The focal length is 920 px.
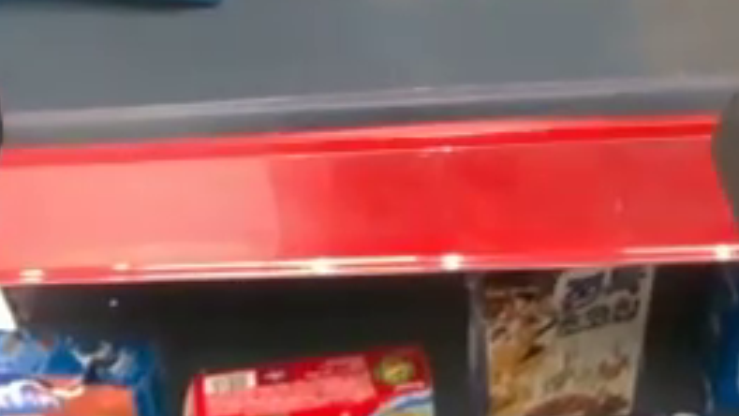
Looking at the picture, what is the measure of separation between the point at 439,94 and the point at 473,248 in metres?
0.045

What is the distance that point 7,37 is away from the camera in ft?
0.996

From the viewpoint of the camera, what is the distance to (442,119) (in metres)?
0.268

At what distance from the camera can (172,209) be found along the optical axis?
26.3 centimetres

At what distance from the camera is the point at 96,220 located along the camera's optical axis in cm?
26.5

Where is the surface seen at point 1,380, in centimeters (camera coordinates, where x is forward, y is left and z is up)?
(55.6, 22.4, -10.6)

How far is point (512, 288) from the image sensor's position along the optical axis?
0.563 metres

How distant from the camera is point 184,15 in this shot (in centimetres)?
30.8

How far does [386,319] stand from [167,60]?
14.76 inches

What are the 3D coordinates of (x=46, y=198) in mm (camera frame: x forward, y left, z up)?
(261, 92, 3)

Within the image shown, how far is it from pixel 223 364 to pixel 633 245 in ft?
1.278

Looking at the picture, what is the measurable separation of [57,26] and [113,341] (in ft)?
1.053

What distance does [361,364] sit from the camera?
584mm

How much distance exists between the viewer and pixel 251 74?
0.280 meters

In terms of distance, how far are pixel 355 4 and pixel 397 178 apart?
77mm

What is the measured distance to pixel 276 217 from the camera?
0.265 metres

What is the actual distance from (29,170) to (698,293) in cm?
53.5

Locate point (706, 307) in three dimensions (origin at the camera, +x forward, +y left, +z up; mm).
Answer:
(662, -229, -68)
